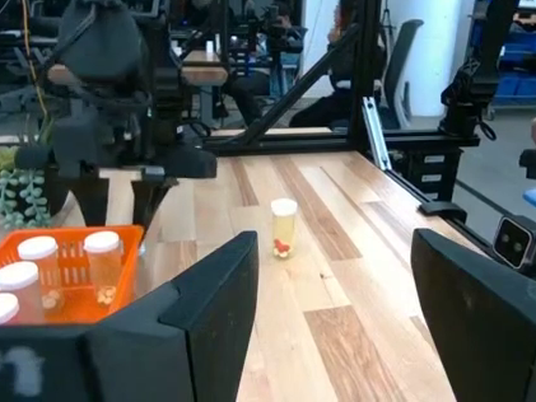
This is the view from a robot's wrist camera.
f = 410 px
<question>the basket at pixel [83, 312] relative to the jaws, all three axes please</question>
<answer>Head 19.8 cm to the left, 17.3 cm down and 19.2 cm forward.</answer>
<question>What direction, left or right, puts the gripper in line with the round white cap at pixel [37, 247]?</question>
<answer>Left, as far as I can tell.</answer>
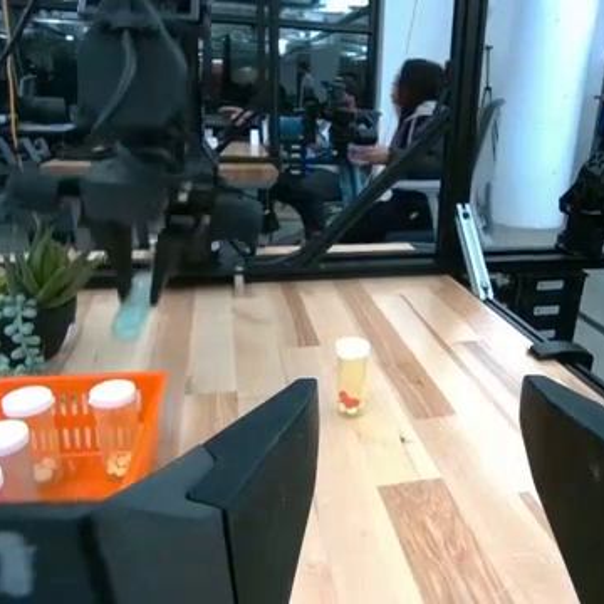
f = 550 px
<question>the basket at pixel [88, 485] relative to the jaws, all three axes please</question>
<answer>Head 19.8 cm to the left, 17.3 cm down and 19.3 cm forward.</answer>
<question>What direction, left or right, puts the gripper in line with the round white cap at pixel [31, 400]?</question>
<answer>Left, as far as I can tell.</answer>
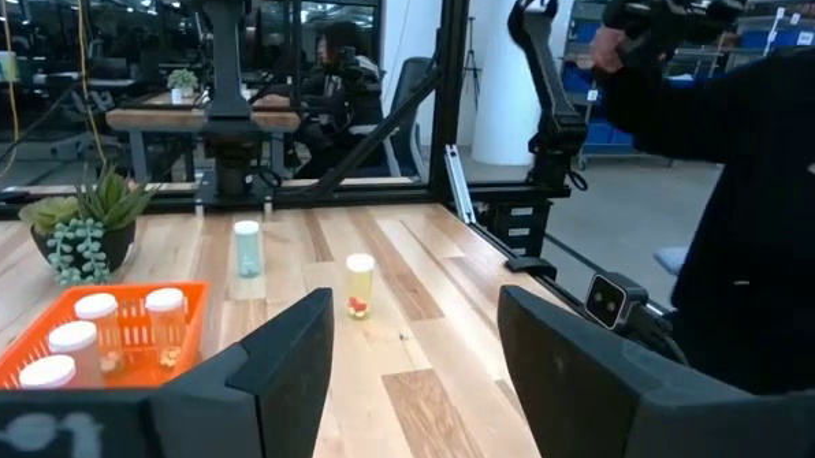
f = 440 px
<question>the orange basket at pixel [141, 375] relative to the jaws, all three axes please</question>
<answer>Head 20.1 cm to the left, 17.3 cm down and 19.2 cm forward.</answer>
<question>What direction, left or right, puts the gripper in line with the round white cap at pixel [96, 305]?</question>
<answer>Left, as far as I can tell.</answer>
